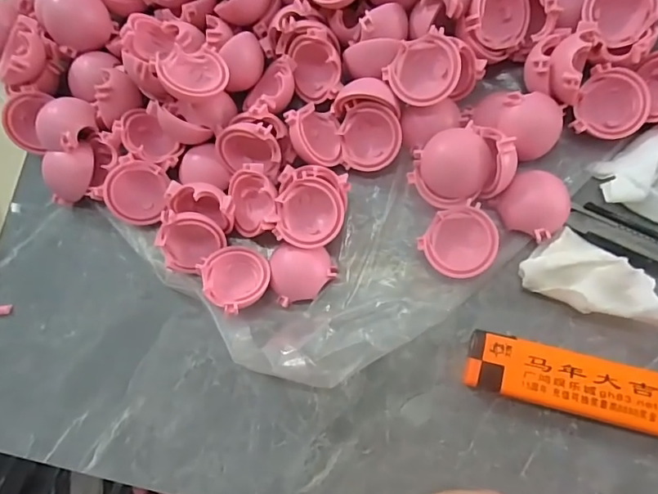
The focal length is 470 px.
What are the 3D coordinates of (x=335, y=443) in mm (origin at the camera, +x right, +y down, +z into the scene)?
(3, 83, 196)

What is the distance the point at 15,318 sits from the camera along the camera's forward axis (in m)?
0.223

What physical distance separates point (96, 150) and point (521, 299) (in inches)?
8.13

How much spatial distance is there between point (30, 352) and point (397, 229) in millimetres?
180

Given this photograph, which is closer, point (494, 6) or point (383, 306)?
point (383, 306)

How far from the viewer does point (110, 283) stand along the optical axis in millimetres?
222

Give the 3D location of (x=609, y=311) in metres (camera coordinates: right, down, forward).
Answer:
(0.109, 0.025, 0.180)

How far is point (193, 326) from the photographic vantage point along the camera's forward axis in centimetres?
21.4

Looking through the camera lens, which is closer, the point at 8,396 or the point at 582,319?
the point at 582,319

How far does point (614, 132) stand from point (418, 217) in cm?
9.1

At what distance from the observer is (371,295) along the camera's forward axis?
20.0 centimetres

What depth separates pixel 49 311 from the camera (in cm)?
22.2

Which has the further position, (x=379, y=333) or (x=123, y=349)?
(x=123, y=349)

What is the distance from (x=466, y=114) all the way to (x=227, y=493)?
0.643 ft

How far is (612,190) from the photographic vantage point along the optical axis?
0.195 metres

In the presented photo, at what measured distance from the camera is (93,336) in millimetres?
216

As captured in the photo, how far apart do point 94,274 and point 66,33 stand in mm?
116

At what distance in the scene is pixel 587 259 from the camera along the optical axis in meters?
0.186

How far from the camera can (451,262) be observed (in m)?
0.199

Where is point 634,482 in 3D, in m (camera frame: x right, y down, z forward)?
(0.119, 0.092, 0.182)

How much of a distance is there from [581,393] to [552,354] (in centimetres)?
1.7
